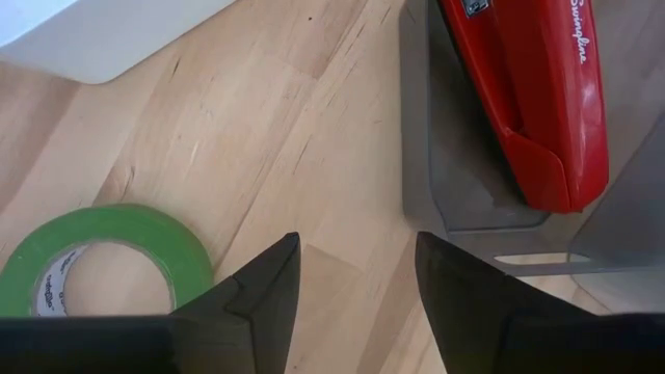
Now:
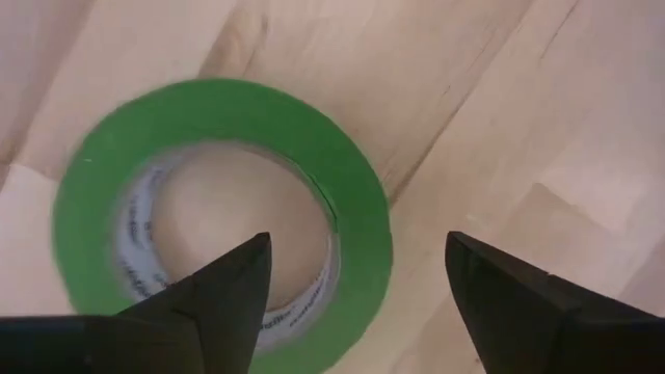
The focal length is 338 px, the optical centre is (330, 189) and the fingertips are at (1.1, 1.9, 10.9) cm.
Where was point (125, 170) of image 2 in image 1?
[42, 261]
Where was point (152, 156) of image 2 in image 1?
[59, 252]
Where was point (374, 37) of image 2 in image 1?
[196, 174]
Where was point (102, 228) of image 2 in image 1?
[25, 297]
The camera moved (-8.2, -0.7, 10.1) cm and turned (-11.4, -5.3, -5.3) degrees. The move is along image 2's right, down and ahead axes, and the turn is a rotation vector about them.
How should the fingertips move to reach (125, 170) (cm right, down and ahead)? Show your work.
Same point in image 1: (42, 261)
Lens distortion: small, but the shift is too small to rely on once the turn is undone
Estimated depth ≈ 10.8 cm
Right of the camera = (x - centre x) · depth / focal length = (125 - 330) · 10.8 / 338 = -6.6 cm
Down from the camera = (y - centre y) · depth / focal length = (170 - 189) · 10.8 / 338 = -0.6 cm
From the fingertips = (right, down, depth) - fingertips = (-6.6, -0.6, 10.8) - (1.1, 1.9, 10.9) = (-7.7, -2.5, -0.1) cm
Is that point where the fingertips would close? no
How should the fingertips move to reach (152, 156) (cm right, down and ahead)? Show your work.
Same point in image 1: (59, 252)
Lens distortion: too large to triangulate
Estimated depth ≈ 10.8 cm
Right of the camera = (x - centre x) · depth / focal length = (152 - 330) · 10.8 / 338 = -5.7 cm
Down from the camera = (y - centre y) · depth / focal length = (156 - 189) · 10.8 / 338 = -1.1 cm
From the fingertips = (right, down, depth) - fingertips = (-5.7, -1.1, 10.8) - (1.1, 1.9, 10.9) = (-6.8, -3.0, -0.1) cm
Is that point where the fingertips would close? no
